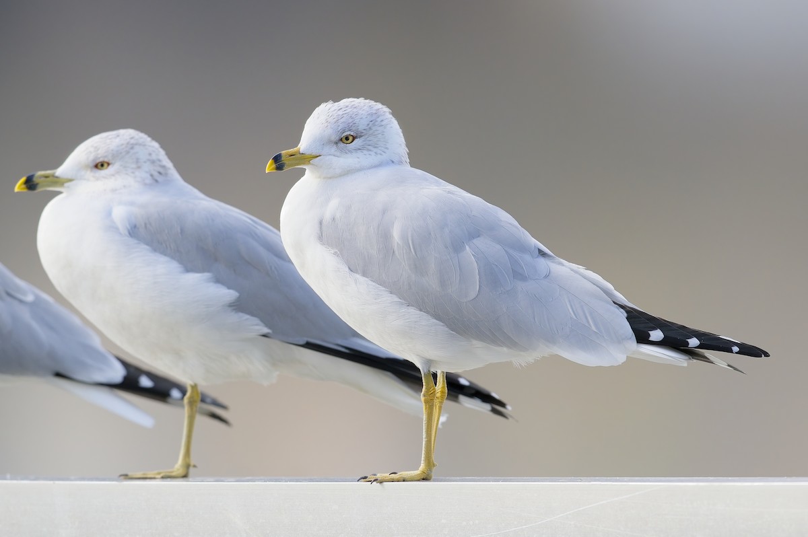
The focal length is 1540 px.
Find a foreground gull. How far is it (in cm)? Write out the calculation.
Location: (448, 268)
Edge pixels: (266, 167), (727, 365)
Span in the image = sqrt((727 - 266)^2 + (365 - 167)^2) = 502 px
Actual span: about 42.0 cm
Distance from the camera = focal length * actual span / span in the image = 1540 * 42.0 / 502 = 128.8 cm
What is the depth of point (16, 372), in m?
1.633
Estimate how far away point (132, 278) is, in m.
1.517
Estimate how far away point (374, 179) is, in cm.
133.1
